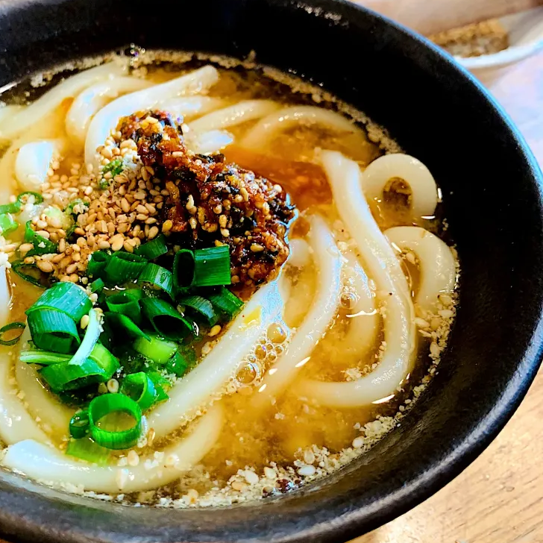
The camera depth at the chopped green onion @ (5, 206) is 10.6 inches.
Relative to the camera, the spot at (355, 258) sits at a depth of 10.5 inches.
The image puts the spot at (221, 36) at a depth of 12.0 inches.
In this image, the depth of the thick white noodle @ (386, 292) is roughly 10.2 inches.
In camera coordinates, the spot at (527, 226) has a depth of 9.2 inches.
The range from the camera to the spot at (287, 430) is 9.3 inches.
